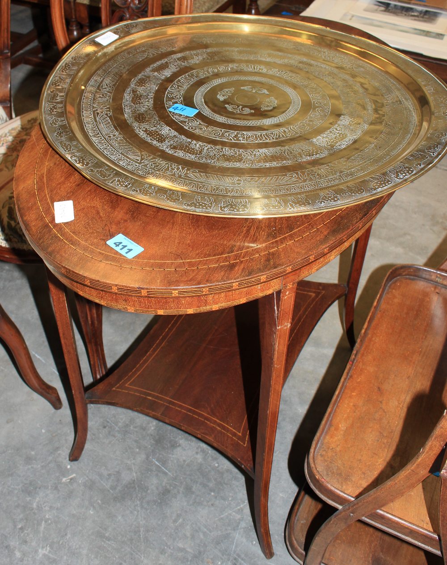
From the camera, how far is the blue auction label at [124, 246] (m)?
About 1.09 metres
What's the real length of the blue auction label at [124, 246], longest dimension (m)?
About 0.04 metres
Estimate depth: the lower shelf of table. (in m)
About 1.58 metres
Q: distance between the blue auction label at [124, 246] and the lower shelf of table at [210, 372] (m)?
About 0.55 metres
